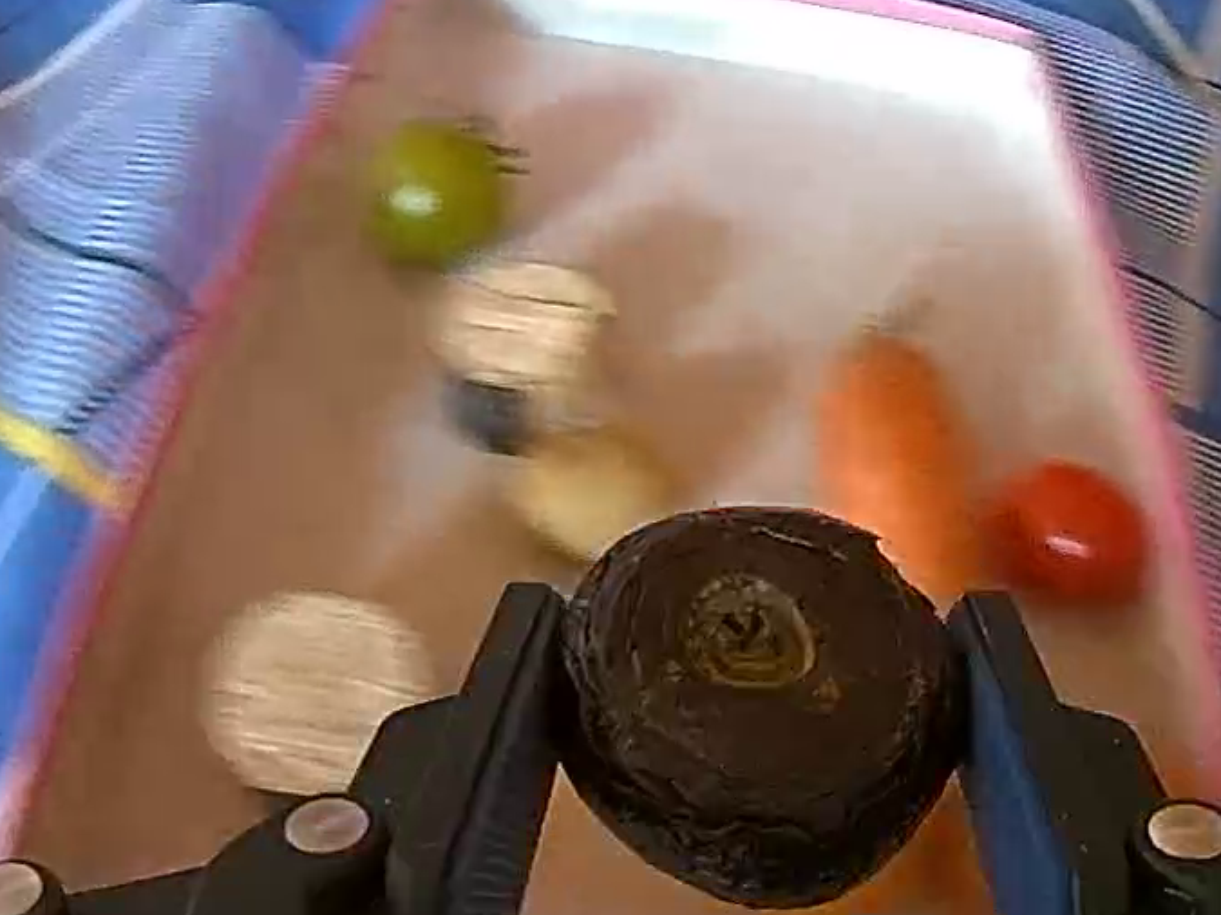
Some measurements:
If the picture were rotated 90 degrees to the left, would the green tomato at x=435, y=176 sit above or below the dark wrinkled fruit at x=757, y=682? Format: JSON
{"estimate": "below"}
Assuming the dark wrinkled fruit at x=757, y=682 and the green tomato at x=435, y=176 were identical in real size, which would cover more pixels, the green tomato at x=435, y=176 or the dark wrinkled fruit at x=757, y=682? Format: JSON
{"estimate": "the dark wrinkled fruit"}
Looking from the camera, where would a wedge on the green tomato at x=435, y=176 stop it from drifting sideways into the dark wrinkled fruit at x=757, y=682, left or right? Format: JSON
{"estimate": "right"}
If the dark wrinkled fruit at x=757, y=682 were picked up and set down right beside the green tomato at x=435, y=176, would it have moved mostly toward the camera or away from the camera? Format: JSON
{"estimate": "away from the camera"}
